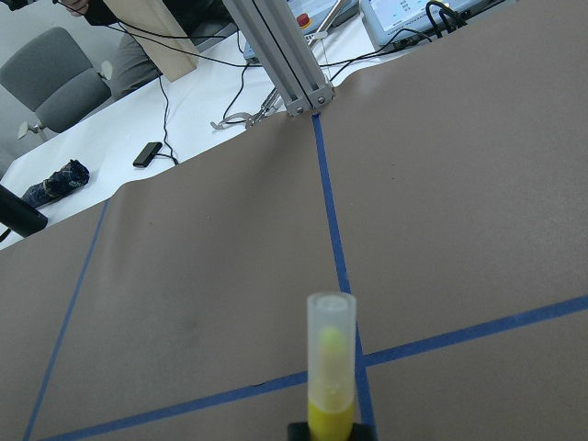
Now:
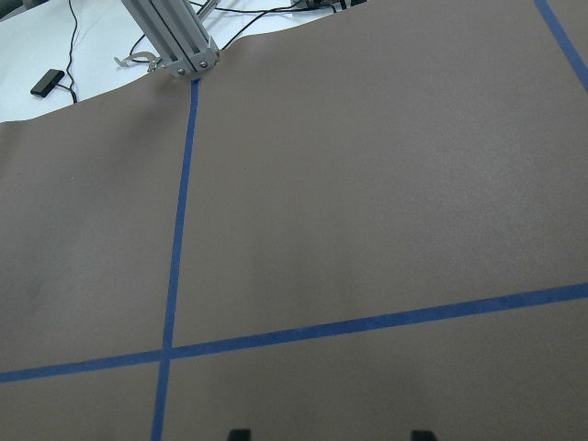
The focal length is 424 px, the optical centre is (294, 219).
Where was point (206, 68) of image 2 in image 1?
[323, 103]
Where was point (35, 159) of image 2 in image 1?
[165, 208]
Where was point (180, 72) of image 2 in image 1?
[299, 110]
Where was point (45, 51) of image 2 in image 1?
[139, 131]
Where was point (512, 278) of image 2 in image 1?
out of view
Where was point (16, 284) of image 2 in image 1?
[170, 320]
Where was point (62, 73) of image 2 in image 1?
[160, 144]
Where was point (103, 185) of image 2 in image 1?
[242, 218]
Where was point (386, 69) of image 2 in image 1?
[519, 69]
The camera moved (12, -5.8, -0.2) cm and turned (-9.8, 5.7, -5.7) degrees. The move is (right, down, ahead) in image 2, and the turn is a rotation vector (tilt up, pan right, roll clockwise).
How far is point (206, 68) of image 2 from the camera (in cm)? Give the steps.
Match in image 1: (323, 103)
Lens distortion: small
Without the rotation = (323, 103) rotated by (9.8, -5.7, 5.7) degrees = (297, 23)
Parallax in x = 297 − 206 = 91 px
Pixels from centre = 297 − 294 = 3 px
Depth = (focal length × move right − pixels from centre × move ahead) / parallax = (424 × 12 − 3 × (-0.2)) / 91 = (5088 − (-0.6)) / 91 = 5088.6 / 91 = 55.9 cm
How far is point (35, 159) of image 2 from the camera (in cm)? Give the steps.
Match in image 1: (165, 208)
Lens distortion: small
Without the rotation = (165, 208) rotated by (9.8, -5.7, 5.7) degrees = (119, 117)
Parallax in x = 119 − 35 = 84 px
Pixels from centre = 119 − 294 = -175 px
Depth = (focal length × move right − pixels from centre × move ahead) / parallax = (424 × 12 − (-175) × (-0.2)) / 84 = (5088 − 35) / 84 = 5053 / 84 = 60.2 cm
